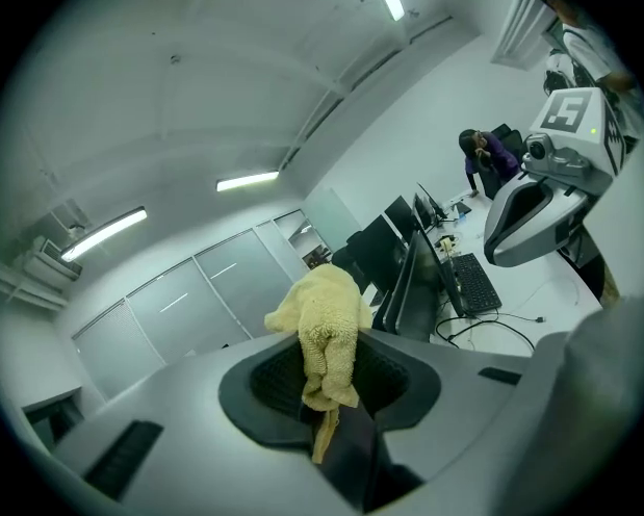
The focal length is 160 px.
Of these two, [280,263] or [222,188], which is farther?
[280,263]

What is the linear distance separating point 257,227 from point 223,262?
0.998 metres

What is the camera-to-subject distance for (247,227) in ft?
9.250

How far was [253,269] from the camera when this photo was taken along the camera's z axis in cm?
260.6

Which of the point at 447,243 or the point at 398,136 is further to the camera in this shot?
the point at 398,136

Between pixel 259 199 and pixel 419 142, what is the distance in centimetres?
342.2

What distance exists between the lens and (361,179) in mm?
3039

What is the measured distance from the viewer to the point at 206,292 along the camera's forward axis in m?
2.016

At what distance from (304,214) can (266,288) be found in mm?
2153

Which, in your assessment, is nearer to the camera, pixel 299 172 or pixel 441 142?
pixel 441 142

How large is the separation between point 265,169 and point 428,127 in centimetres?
364.0

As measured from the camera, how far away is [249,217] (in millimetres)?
2919

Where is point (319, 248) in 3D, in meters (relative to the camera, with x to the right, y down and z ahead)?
(-0.051, -0.241, 3.790)

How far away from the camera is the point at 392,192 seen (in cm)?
283.6

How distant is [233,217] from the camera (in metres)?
2.708

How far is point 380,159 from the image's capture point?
8.767 feet

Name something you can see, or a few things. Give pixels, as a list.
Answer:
- cloth (326, 325)

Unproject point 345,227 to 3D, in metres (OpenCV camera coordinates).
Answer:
(0.560, -0.719, 3.592)
